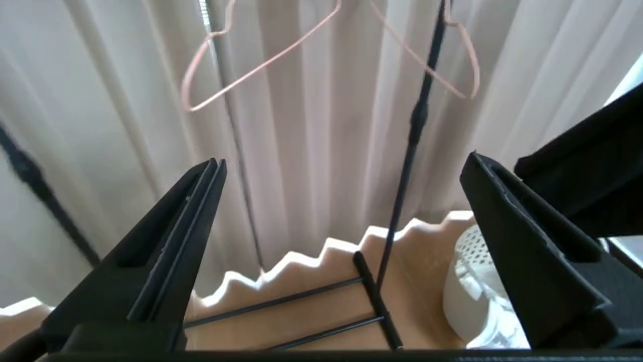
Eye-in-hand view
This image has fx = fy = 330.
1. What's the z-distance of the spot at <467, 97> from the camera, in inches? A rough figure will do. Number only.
41
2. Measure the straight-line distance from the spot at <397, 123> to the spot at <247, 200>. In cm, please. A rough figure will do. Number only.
53
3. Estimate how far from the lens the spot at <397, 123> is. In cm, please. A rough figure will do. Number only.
103
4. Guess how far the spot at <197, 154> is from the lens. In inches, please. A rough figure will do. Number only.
35
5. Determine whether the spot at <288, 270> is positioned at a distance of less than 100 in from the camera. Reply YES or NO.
YES
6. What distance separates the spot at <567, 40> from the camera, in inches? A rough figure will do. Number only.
39
